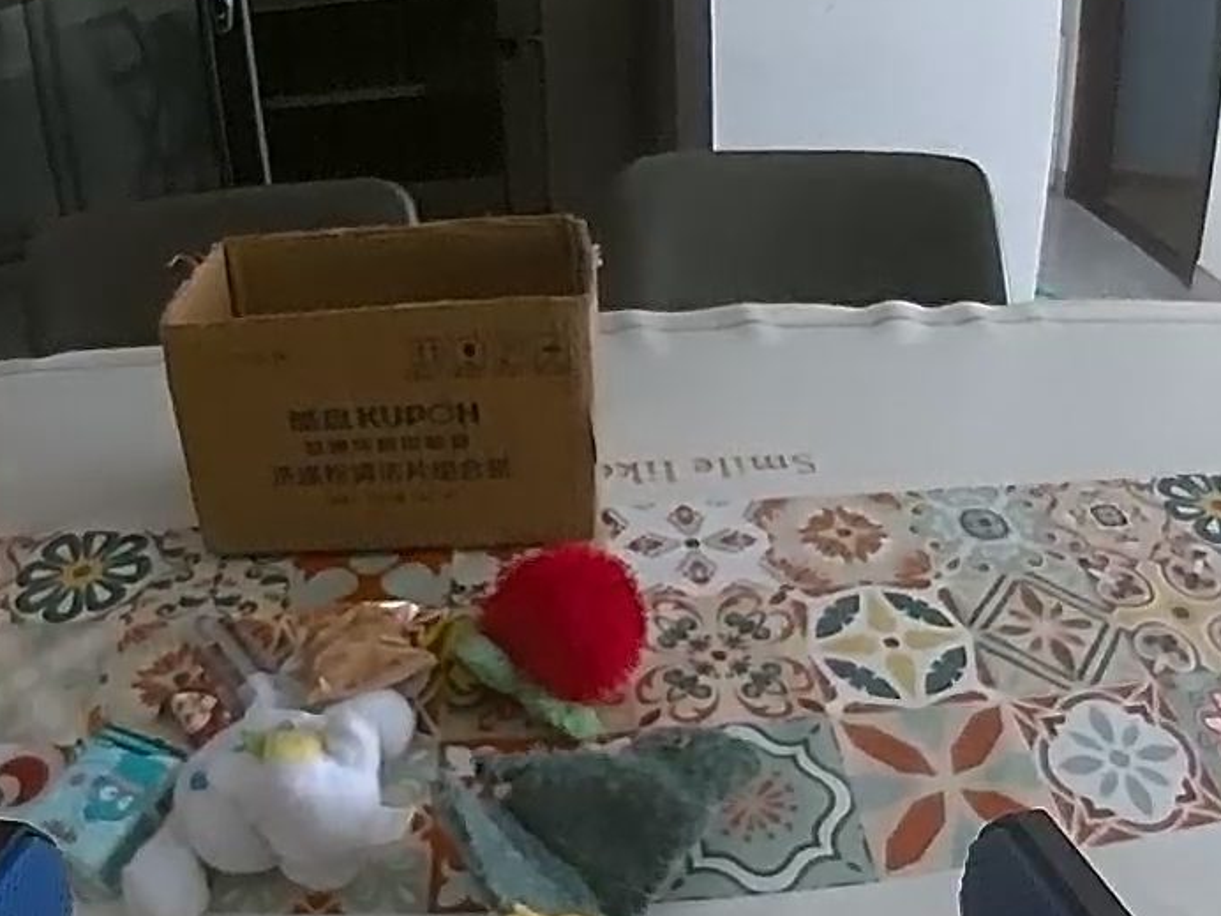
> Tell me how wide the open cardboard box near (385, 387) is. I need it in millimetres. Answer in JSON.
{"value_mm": 229}
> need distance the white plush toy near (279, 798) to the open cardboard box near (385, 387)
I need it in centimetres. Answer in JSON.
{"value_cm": 24}
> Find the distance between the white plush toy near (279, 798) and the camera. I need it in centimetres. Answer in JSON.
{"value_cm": 40}
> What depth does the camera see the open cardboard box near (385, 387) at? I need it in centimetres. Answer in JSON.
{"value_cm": 56}
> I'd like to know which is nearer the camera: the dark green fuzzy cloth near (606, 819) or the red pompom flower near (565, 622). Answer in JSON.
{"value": "dark green fuzzy cloth"}
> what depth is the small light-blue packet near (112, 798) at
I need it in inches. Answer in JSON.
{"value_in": 17}
